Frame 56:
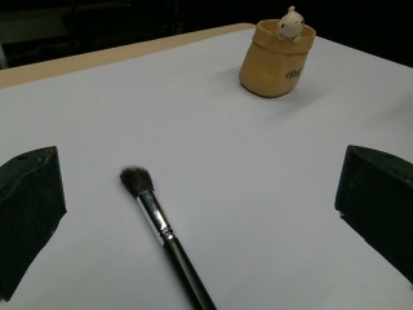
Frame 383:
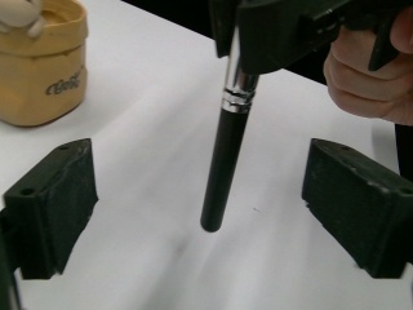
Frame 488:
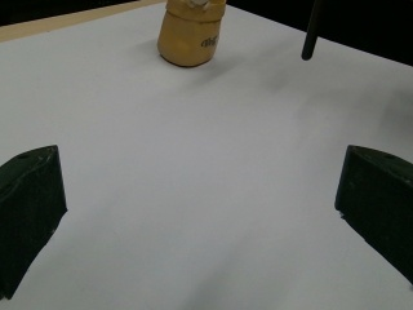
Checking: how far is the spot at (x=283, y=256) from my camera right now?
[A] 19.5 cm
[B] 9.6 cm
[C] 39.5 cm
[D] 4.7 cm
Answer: [A] 19.5 cm
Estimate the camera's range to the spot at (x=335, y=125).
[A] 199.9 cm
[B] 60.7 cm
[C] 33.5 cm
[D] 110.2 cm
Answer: [C] 33.5 cm
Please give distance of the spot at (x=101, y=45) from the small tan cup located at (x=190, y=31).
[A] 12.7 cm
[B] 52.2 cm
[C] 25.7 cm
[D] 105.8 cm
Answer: [A] 12.7 cm
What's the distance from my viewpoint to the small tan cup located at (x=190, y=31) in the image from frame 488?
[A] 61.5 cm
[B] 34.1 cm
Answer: [B] 34.1 cm
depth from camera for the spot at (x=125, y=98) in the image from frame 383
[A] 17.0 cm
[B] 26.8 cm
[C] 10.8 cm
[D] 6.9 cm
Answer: [B] 26.8 cm
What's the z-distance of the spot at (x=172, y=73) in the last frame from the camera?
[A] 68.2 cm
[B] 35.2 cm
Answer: [B] 35.2 cm
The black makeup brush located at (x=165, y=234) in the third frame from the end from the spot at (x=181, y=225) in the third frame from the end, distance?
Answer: 1.5 cm
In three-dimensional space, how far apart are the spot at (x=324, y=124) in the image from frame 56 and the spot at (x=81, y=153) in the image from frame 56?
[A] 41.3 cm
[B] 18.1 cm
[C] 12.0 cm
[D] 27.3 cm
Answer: [D] 27.3 cm
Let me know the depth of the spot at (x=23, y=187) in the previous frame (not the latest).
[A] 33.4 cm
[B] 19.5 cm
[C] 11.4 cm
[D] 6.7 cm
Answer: [D] 6.7 cm
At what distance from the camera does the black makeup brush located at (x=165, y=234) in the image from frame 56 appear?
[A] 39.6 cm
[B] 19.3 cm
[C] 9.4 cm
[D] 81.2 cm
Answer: [B] 19.3 cm
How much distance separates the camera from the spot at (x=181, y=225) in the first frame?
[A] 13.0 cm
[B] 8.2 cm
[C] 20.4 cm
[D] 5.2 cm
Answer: [C] 20.4 cm
